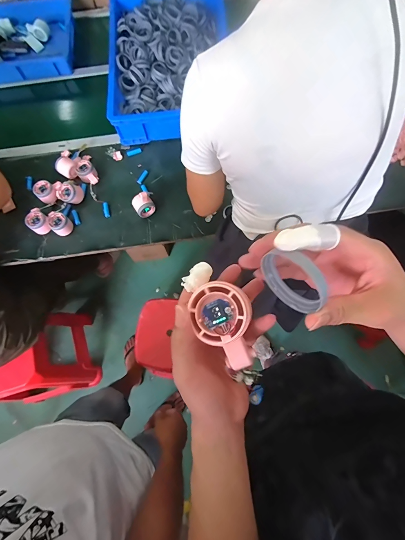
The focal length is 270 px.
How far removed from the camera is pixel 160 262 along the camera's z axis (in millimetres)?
1522

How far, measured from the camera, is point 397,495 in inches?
9.43

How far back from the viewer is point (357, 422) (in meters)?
0.33

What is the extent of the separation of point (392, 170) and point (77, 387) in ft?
5.03

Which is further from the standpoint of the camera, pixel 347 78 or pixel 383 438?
pixel 347 78

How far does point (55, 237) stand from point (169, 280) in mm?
746

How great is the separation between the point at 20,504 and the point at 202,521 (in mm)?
229

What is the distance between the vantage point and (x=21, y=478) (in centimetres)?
37.1

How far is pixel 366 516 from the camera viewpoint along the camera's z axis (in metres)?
0.23

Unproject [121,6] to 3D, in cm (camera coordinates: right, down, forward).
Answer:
(-28.9, -93.6, 97.5)

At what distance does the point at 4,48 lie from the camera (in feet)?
3.35

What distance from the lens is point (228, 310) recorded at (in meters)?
0.25

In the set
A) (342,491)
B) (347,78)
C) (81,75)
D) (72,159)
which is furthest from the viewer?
(81,75)

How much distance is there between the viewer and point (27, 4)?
106.2cm

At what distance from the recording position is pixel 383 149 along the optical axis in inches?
19.23

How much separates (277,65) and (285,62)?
1.2 centimetres

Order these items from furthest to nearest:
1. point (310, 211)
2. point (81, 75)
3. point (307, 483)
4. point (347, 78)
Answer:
point (81, 75), point (310, 211), point (347, 78), point (307, 483)

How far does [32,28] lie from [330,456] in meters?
1.53

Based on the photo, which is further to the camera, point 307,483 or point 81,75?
point 81,75

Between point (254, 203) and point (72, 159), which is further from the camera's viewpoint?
point (72, 159)

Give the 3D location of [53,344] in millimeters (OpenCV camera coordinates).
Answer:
(-748, 373, 1377)

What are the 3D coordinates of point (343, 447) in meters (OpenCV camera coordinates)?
(0.157, 0.196, 0.305)

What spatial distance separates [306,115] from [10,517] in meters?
0.64
